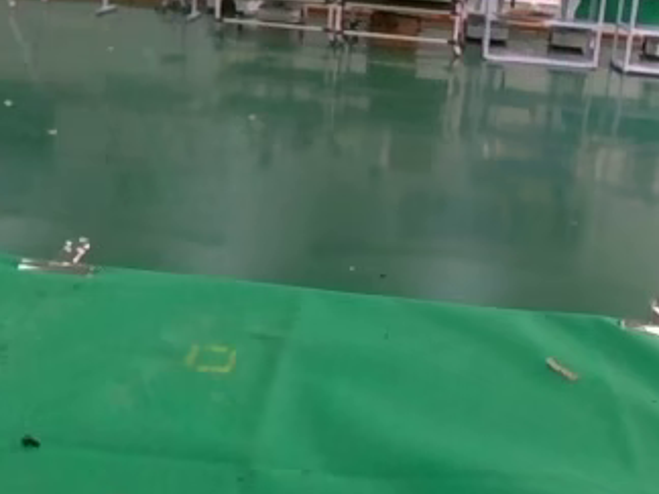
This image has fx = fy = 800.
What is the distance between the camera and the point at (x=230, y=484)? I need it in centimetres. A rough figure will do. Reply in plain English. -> From the lens, the point at (x=230, y=484) is about 53 centimetres away.
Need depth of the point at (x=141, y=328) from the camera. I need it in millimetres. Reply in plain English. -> Along the camera's viewing axis, the point at (x=141, y=328) is 715 millimetres out.
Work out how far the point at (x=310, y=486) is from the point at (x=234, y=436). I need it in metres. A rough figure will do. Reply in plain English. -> The point at (x=310, y=486) and the point at (x=234, y=436) are 0.08 metres apart.
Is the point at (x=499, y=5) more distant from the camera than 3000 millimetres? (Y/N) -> Y
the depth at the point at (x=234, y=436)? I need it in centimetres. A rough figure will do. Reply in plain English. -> The camera is separated from the point at (x=234, y=436) by 58 centimetres.
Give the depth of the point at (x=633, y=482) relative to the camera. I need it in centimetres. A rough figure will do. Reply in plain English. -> The point at (x=633, y=482) lies at roughly 54 centimetres from the camera.
